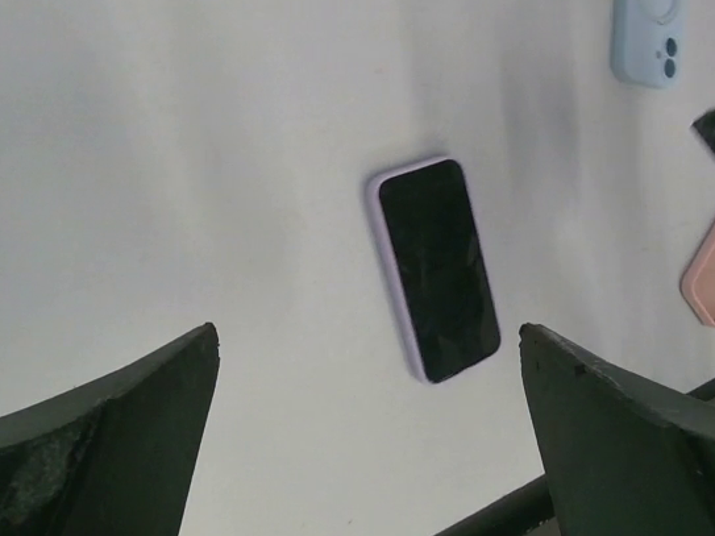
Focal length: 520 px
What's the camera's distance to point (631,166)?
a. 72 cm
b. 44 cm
b.
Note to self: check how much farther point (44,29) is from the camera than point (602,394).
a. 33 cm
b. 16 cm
b.
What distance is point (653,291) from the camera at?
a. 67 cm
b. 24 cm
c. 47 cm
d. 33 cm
c.
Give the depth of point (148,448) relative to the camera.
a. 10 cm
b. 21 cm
a.
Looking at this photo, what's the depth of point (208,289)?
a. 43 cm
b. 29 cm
b.
